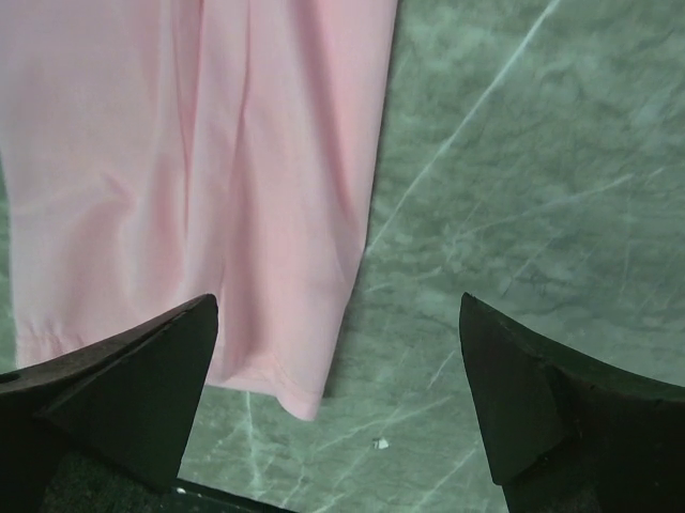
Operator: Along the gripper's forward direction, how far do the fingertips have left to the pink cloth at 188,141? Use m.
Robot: 0.110 m.
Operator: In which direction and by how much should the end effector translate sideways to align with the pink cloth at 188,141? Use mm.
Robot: 83 mm to the left.
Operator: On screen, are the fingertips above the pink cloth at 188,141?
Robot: No.
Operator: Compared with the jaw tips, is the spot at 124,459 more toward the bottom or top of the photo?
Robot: Bottom.
